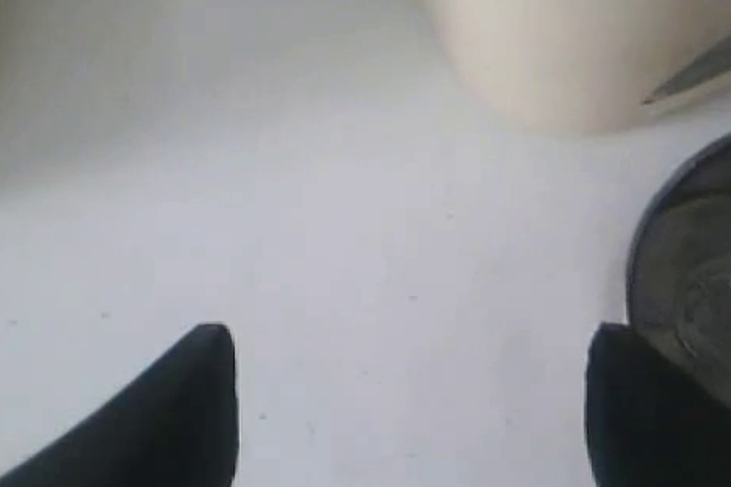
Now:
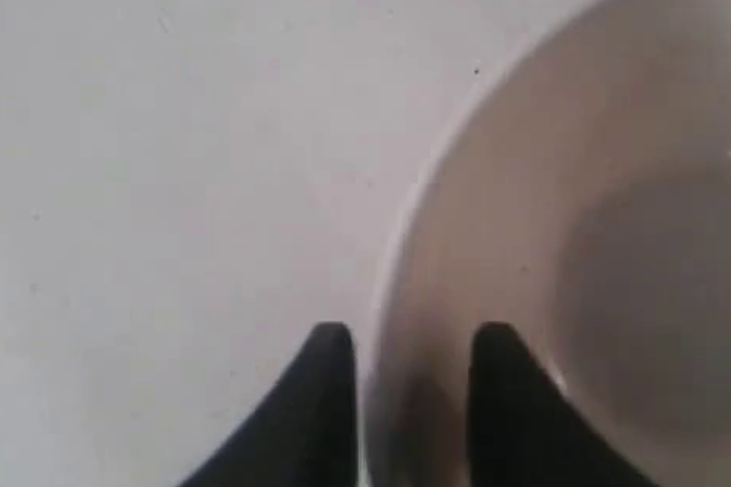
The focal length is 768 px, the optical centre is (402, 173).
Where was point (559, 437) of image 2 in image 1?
on the gripper
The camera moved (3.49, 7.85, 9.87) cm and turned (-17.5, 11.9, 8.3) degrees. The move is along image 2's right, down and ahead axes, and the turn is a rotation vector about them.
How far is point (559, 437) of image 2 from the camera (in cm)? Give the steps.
In image 1: it moves with the camera, so can't triangulate
Estimated depth ≈ 9.0 cm
